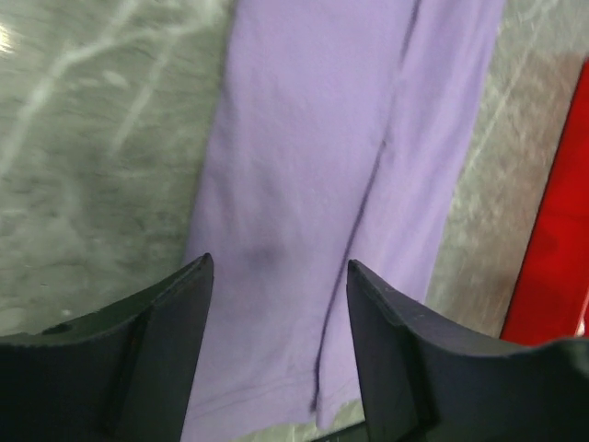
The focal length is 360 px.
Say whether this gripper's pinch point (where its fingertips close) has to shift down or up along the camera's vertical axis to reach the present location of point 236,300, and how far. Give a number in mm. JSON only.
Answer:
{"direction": "down", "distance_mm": 26}

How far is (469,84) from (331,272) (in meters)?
0.198

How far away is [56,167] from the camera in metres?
0.137

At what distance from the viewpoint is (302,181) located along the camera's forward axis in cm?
21.2

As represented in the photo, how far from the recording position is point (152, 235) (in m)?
0.166

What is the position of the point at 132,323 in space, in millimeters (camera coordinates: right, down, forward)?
(-36, 22, 79)

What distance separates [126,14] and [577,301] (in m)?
0.505

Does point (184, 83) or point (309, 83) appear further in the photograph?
point (309, 83)

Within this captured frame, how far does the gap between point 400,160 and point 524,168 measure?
9.16 inches

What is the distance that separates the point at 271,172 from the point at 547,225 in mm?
420

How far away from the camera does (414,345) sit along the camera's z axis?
0.068m

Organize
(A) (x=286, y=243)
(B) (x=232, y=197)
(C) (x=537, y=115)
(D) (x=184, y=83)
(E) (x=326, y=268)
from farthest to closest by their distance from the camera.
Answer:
1. (C) (x=537, y=115)
2. (E) (x=326, y=268)
3. (A) (x=286, y=243)
4. (B) (x=232, y=197)
5. (D) (x=184, y=83)

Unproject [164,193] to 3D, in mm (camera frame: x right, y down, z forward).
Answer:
(-59, -14, 165)

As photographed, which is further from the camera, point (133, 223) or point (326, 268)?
point (326, 268)

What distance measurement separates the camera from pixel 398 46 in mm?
236

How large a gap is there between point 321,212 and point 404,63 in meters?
0.118

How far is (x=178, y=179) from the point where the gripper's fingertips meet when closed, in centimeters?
6.3

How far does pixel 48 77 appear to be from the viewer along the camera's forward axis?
0.422 feet

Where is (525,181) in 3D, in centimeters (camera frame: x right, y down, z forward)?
(27.1, -4.8, 41.7)

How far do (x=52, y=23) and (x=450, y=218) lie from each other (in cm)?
31.4

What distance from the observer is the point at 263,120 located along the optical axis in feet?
0.614

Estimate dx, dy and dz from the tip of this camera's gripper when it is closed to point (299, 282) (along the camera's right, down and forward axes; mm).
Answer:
(10, 20, 81)

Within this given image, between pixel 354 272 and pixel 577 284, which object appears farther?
pixel 577 284

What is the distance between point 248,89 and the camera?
0.584 feet

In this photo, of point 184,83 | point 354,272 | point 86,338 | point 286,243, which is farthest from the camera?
point 286,243

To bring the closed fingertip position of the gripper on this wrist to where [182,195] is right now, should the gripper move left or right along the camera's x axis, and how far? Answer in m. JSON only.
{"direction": "left", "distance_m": 0.046}

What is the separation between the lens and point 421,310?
92 mm
